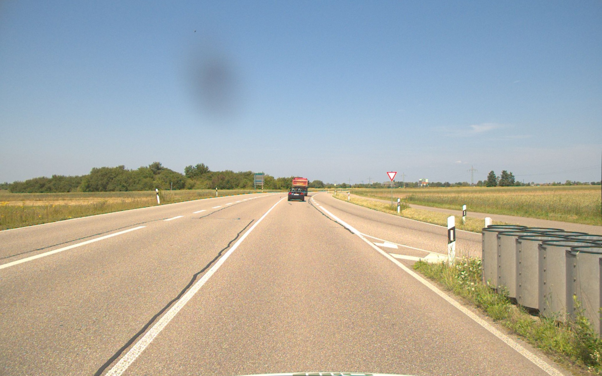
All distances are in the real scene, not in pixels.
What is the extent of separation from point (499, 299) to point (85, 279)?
6174mm

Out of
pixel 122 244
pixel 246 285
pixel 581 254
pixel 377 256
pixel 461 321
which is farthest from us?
pixel 122 244

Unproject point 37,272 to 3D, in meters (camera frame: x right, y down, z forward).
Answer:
(-4.68, 1.46, 8.80)

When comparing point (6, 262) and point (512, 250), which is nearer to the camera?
point (512, 250)

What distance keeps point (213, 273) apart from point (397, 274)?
3254 millimetres

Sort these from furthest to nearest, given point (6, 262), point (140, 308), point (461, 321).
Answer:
point (6, 262)
point (140, 308)
point (461, 321)

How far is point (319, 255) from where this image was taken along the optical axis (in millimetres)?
11333

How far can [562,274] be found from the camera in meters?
5.54

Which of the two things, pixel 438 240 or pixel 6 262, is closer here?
pixel 6 262

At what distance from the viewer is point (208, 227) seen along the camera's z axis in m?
18.1

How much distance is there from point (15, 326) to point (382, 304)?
4349mm

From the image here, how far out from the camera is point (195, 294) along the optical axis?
711cm

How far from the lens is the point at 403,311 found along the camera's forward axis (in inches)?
250

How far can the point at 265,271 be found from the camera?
9.18 meters

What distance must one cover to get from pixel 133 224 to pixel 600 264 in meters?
17.2

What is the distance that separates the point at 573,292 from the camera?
523 cm

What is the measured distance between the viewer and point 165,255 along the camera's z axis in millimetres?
10802

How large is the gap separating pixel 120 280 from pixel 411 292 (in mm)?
4541

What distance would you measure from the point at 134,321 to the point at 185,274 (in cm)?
298

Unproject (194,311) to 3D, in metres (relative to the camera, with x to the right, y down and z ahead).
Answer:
(-1.37, 1.48, 6.21)

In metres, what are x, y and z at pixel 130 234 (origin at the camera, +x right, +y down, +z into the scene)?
(-5.21, 1.42, 15.04)

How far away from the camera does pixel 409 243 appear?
1431 centimetres

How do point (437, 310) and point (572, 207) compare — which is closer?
point (437, 310)
